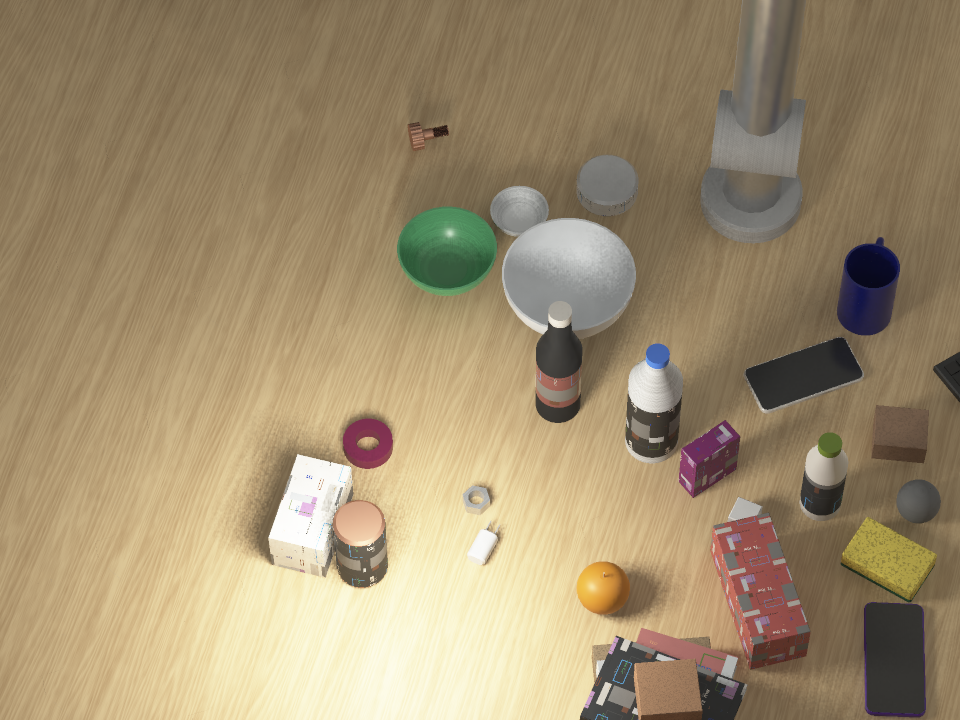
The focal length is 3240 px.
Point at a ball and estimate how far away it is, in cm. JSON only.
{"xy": [918, 501], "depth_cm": 416.4}
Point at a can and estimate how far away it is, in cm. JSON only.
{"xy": [360, 543], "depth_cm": 406.3}
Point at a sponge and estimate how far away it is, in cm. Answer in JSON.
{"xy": [888, 559], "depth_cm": 414.8}
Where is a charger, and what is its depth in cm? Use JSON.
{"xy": [483, 545], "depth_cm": 417.2}
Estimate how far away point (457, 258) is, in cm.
442.2
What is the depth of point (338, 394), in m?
4.316
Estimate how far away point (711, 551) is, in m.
4.180
